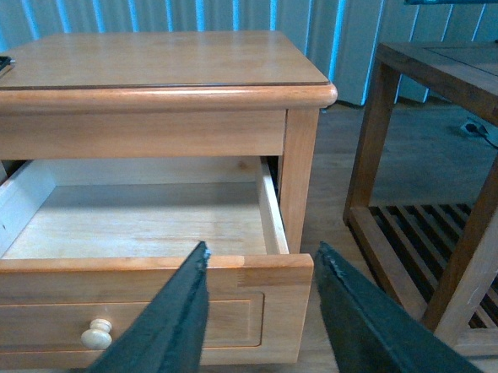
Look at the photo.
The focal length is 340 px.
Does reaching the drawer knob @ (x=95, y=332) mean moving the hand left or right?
left

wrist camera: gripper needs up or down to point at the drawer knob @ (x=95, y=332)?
down

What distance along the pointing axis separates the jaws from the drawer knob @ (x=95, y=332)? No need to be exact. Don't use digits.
four inches

